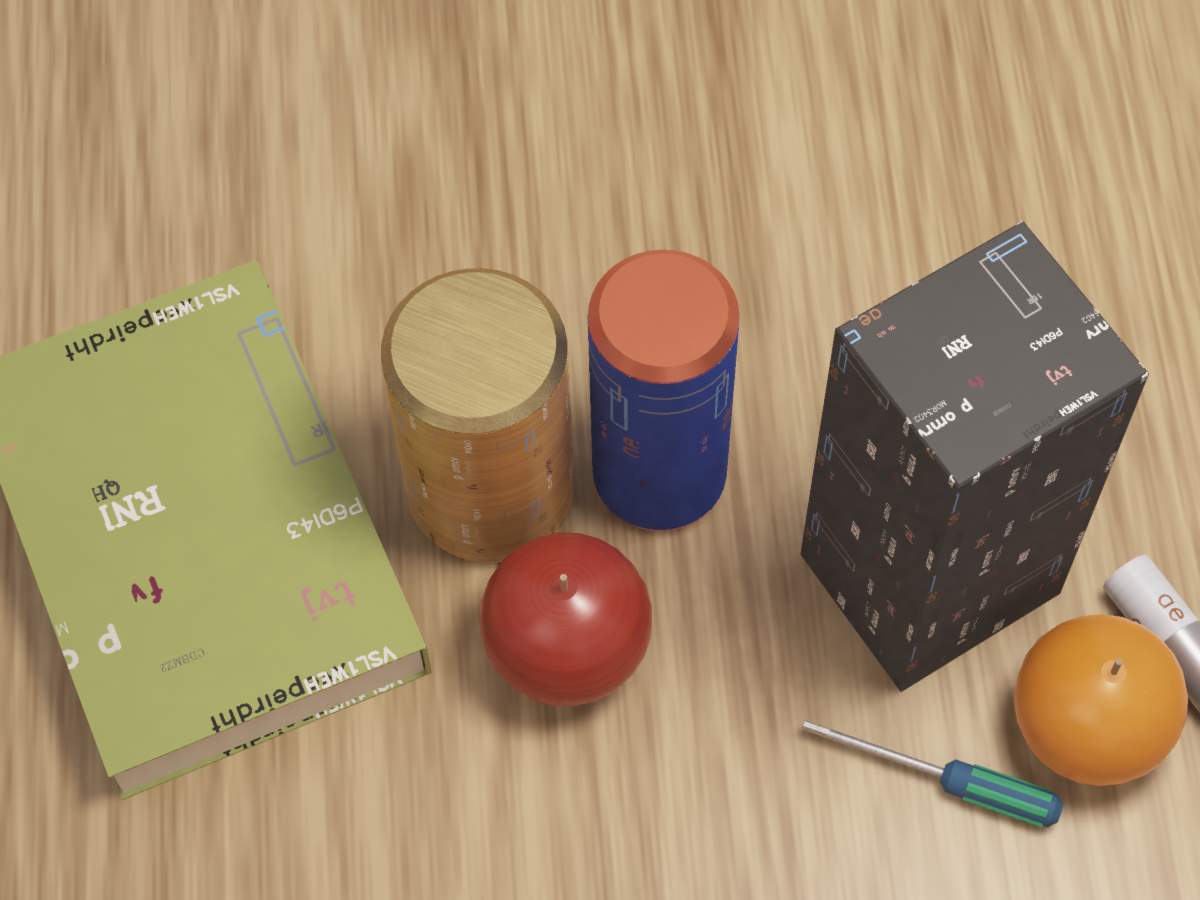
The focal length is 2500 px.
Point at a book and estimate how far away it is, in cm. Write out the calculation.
Location: (196, 530)
Opposite edges: (105, 316), (277, 735)
Size in the image = √((277 − 105)² + (735 − 316)²) = 453 px
Physical size ≈ 18.4 cm
Distance = focal length × physical size / size in the image = 2500 × 18.4 / 453 = 101.5 cm
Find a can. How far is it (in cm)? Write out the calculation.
Location: (661, 387)
Opposite edges: (590, 390), (733, 390)
Size in the image = 733 − 590 = 143 px
Physical size ≈ 5.1 cm
Distance = focal length × physical size / size in the image = 2500 × 5.1 / 143 = 89.2 cm
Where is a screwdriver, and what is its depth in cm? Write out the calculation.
Location: (970, 782)
Opposite edges: (803, 725), (1060, 813)
Size in the image = √((1060 − 803)² + (813 − 725)²) = 272 px
Physical size ≈ 9.9 cm
Distance = focal length × physical size / size in the image = 2500 × 9.9 / 272 = 91.0 cm
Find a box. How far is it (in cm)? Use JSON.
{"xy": [964, 451], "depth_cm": 78.7}
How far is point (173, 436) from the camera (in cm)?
96.8
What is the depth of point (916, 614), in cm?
88.3
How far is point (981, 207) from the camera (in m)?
1.04
